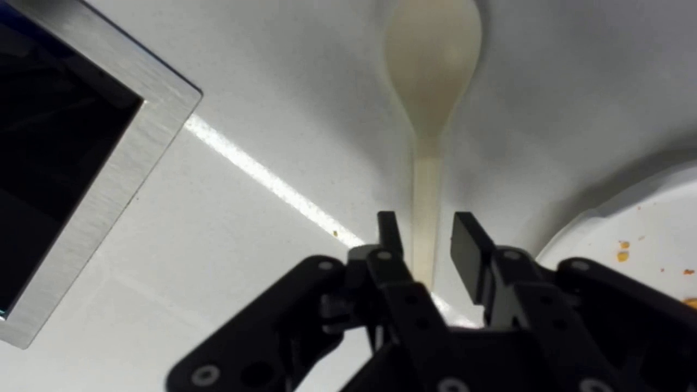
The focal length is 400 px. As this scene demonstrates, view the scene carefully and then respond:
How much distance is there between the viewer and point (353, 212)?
183 millimetres

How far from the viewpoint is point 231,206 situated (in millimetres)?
181

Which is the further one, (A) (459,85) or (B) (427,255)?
(B) (427,255)

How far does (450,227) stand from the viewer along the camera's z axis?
188 mm

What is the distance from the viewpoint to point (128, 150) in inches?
6.55

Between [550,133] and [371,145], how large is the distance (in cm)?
7.5

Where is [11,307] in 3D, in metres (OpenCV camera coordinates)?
(-0.175, 0.057, 0.206)

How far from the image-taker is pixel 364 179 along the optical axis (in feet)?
0.577

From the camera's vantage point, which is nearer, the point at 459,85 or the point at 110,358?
the point at 459,85

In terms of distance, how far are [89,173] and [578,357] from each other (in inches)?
7.32

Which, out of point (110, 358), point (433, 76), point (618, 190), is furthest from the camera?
point (110, 358)

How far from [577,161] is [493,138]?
0.130 ft

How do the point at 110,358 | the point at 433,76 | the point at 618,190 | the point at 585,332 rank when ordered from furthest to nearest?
the point at 110,358, the point at 618,190, the point at 433,76, the point at 585,332

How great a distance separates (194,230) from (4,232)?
8.7 centimetres

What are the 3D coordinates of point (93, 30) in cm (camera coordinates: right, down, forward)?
(-9.3, -6.1, 14.5)

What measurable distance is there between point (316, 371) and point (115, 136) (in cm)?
16.2

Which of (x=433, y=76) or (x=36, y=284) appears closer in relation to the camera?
(x=433, y=76)

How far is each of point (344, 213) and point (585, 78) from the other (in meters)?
0.113

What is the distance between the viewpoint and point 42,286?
7.79 inches

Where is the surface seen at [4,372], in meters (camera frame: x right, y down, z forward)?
(-0.198, 0.100, 0.228)

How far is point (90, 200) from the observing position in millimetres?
176

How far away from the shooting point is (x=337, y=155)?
170 mm

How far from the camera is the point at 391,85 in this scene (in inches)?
5.99
